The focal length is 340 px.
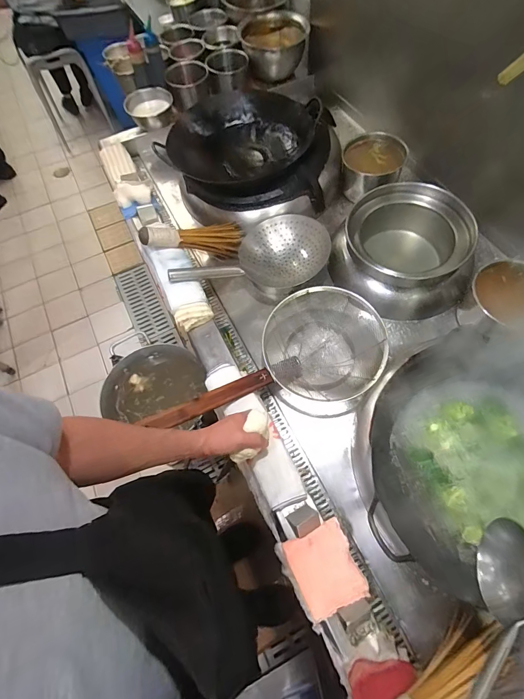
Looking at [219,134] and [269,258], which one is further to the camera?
[219,134]

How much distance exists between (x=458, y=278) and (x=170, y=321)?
137.9 cm

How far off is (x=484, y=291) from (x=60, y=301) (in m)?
1.965

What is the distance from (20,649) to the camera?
0.201 meters

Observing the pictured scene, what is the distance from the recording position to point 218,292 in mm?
1027

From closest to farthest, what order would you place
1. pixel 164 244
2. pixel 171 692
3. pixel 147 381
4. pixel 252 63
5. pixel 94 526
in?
pixel 94 526
pixel 171 692
pixel 164 244
pixel 147 381
pixel 252 63

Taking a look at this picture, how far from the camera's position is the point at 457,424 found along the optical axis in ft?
2.237

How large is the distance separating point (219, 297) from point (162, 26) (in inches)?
52.95

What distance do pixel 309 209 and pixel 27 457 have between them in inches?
38.87

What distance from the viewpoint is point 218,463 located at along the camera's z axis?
1.483 meters

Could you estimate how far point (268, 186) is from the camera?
3.242 ft

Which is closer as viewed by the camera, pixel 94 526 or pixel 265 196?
pixel 94 526

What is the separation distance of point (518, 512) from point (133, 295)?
1809 mm

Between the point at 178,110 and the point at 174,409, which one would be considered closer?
the point at 174,409

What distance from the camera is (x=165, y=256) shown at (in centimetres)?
93.3

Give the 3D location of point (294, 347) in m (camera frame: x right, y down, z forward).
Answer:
(0.086, -0.004, 0.918)

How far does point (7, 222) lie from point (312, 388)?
7.509 ft

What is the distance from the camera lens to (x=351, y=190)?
3.624ft

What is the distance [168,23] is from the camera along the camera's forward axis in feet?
4.699

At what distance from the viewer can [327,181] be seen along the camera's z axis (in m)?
1.035

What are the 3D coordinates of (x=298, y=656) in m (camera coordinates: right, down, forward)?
(0.110, 0.920, 1.026)

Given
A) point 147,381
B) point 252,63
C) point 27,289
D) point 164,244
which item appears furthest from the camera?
point 27,289

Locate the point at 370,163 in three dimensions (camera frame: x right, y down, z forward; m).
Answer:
(0.346, -0.594, 1.094)
